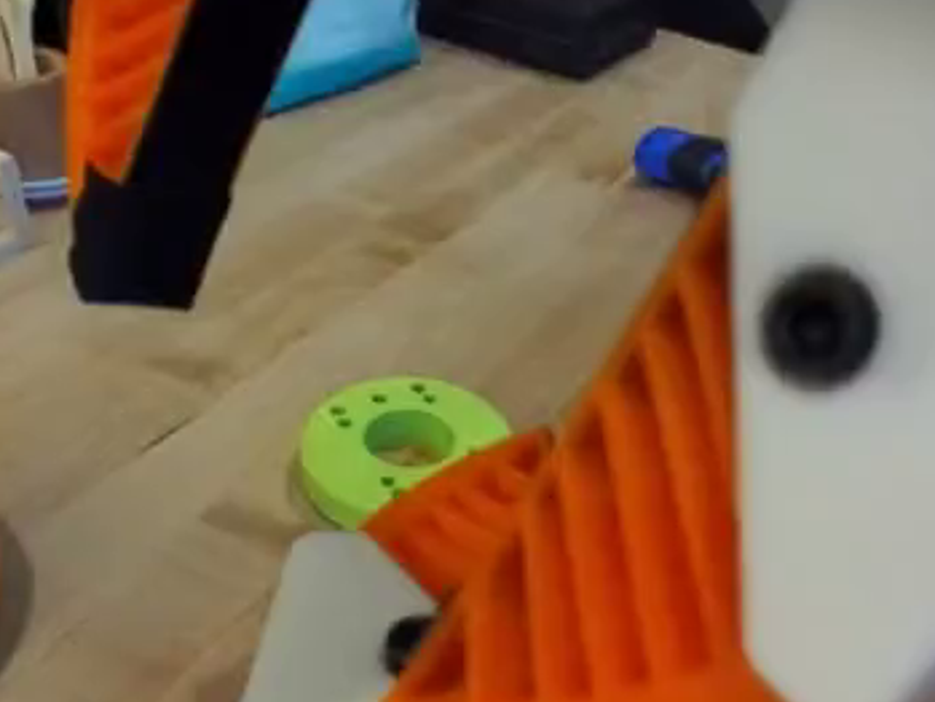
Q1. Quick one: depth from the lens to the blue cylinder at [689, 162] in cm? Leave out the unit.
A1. 64.6

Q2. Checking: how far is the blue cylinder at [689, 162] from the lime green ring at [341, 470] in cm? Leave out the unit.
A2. 36.7

